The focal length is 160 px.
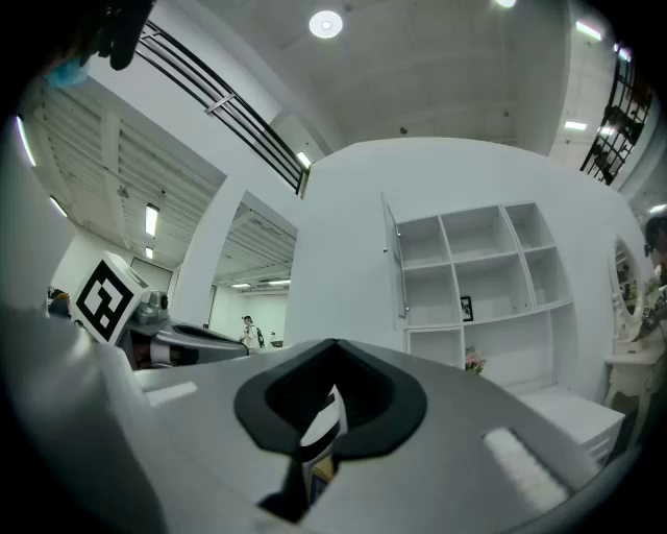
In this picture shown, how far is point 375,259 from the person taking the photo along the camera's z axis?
126.0 centimetres

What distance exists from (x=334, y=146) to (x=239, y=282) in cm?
509.9

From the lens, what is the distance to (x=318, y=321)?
1.326 metres

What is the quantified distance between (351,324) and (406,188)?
131.6cm

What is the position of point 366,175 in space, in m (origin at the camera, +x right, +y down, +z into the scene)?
(0.351, -1.014, 1.656)

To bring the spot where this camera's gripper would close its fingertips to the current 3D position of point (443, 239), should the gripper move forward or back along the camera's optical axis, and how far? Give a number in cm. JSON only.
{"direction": "forward", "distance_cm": 73.0}

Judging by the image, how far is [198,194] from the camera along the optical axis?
4.654ft

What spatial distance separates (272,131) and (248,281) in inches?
170.27

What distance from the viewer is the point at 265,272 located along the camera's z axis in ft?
12.595

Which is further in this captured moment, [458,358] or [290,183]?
[290,183]

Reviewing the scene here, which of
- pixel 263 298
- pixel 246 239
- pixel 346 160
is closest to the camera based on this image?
pixel 346 160

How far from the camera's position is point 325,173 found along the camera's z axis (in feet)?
6.867

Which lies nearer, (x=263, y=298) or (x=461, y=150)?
(x=461, y=150)

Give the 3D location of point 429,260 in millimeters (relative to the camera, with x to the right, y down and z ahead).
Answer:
(667, -26, 1020)

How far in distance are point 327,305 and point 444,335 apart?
3.000ft

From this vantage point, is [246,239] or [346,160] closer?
[346,160]

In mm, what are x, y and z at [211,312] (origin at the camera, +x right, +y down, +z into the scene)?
(-5093, 1980, 5301)

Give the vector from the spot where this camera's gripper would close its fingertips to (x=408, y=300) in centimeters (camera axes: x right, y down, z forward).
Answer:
(50.3, 20.1, 90.6)

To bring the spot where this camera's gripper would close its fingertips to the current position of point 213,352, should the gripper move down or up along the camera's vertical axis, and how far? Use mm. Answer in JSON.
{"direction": "down", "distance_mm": 35}

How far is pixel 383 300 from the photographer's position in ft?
3.650

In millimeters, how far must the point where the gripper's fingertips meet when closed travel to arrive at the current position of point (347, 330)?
1162

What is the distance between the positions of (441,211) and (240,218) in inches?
86.22

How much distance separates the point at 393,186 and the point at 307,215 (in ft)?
3.489

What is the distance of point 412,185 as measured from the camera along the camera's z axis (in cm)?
131.4

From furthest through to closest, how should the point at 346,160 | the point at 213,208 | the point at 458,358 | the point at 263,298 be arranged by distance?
the point at 263,298, the point at 346,160, the point at 213,208, the point at 458,358

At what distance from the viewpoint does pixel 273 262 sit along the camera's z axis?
3.397 m

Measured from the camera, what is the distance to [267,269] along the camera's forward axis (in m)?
3.752
